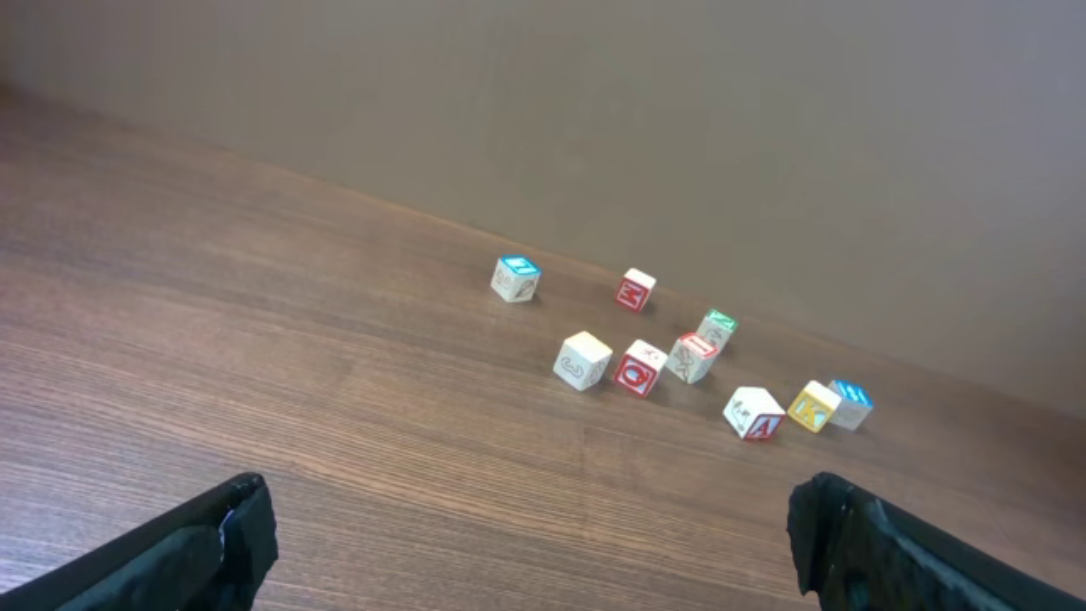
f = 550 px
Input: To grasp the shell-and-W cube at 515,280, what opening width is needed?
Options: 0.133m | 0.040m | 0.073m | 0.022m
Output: 0.040m
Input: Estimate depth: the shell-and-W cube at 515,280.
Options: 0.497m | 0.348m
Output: 0.497m
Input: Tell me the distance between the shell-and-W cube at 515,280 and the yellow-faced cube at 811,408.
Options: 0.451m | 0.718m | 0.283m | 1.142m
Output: 0.283m
